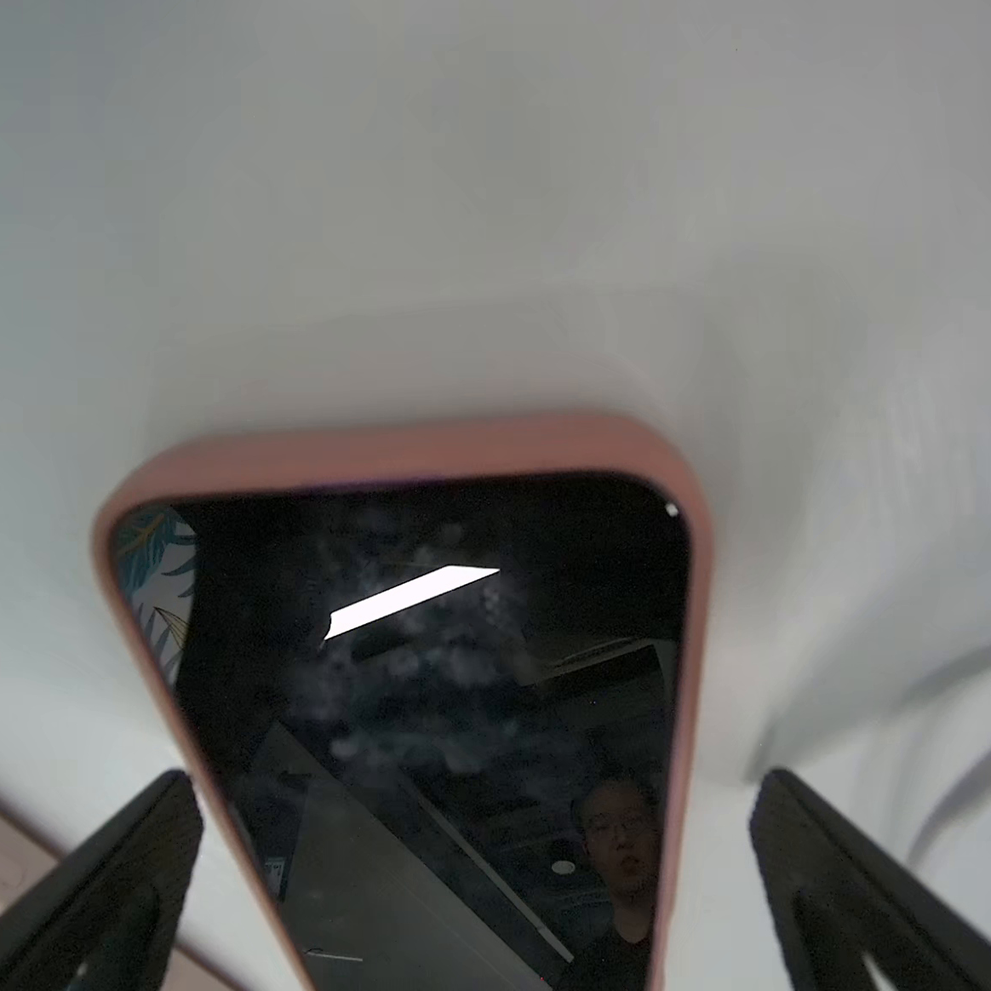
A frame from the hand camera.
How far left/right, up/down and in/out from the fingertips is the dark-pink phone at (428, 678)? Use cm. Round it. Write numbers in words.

one centimetre to the left, then three centimetres up, then zero centimetres back

